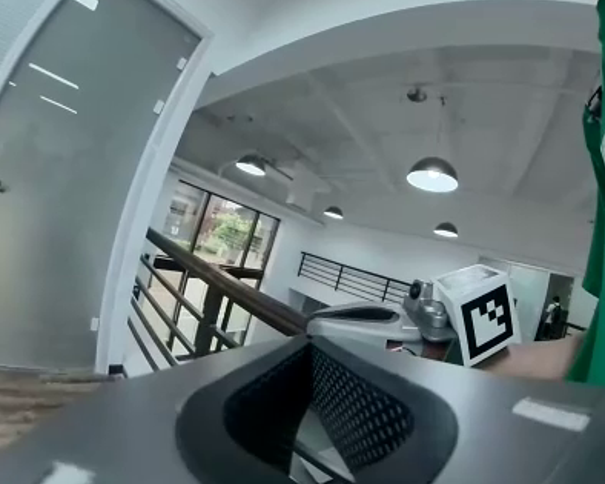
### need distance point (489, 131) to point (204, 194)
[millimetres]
5696 mm

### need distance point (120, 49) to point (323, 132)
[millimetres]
3634 mm

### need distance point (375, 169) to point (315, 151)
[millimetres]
1394 mm

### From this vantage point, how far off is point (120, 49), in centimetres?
83.4 cm

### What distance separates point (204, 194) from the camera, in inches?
202.7 in

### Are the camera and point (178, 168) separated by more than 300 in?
no

